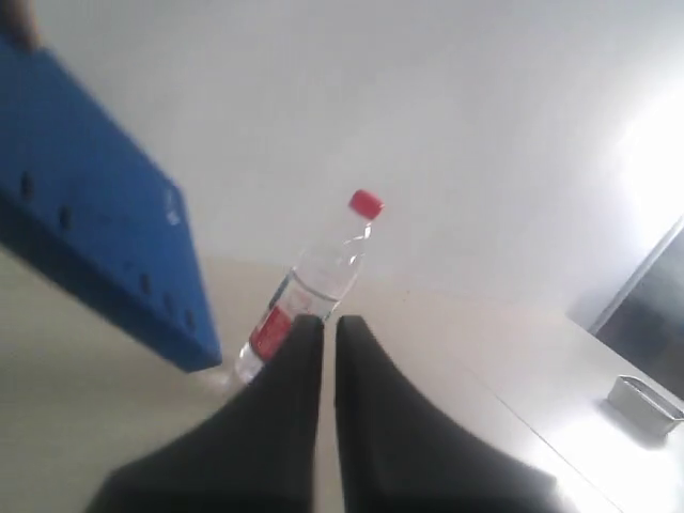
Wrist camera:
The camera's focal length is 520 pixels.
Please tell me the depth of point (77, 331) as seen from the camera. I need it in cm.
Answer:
Somewhere near 53.7 centimetres.
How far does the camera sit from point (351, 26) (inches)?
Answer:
The depth is 25.9 inches.
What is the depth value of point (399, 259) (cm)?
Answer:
Somewhere near 98.4 centimetres.
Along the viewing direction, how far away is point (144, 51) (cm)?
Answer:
The depth is 53.7 centimetres.
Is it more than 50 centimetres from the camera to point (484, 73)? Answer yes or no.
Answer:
yes
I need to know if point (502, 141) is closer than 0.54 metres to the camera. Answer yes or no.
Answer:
no
